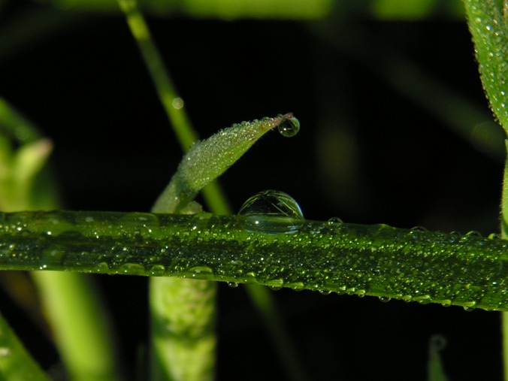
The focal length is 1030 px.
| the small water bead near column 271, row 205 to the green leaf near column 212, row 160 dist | 0.007 m |
